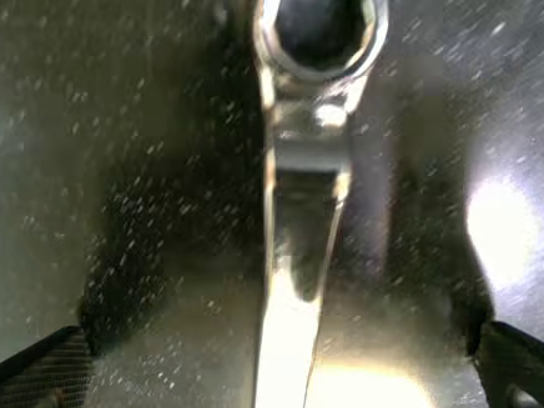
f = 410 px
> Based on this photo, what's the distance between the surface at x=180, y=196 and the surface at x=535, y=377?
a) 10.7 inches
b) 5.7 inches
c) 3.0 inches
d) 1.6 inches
c)
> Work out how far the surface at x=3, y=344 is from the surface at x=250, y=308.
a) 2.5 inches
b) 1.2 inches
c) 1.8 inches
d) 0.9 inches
a)
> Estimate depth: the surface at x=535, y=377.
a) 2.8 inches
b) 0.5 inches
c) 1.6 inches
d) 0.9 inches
a)
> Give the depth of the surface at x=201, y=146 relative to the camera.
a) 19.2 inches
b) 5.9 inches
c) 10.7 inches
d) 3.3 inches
d)
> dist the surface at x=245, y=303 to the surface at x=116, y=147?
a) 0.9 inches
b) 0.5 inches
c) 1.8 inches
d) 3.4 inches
c)
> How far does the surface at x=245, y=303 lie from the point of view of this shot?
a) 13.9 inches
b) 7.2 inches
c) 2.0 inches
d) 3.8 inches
d)
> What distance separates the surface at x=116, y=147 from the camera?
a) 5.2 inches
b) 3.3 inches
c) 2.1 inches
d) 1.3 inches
b)
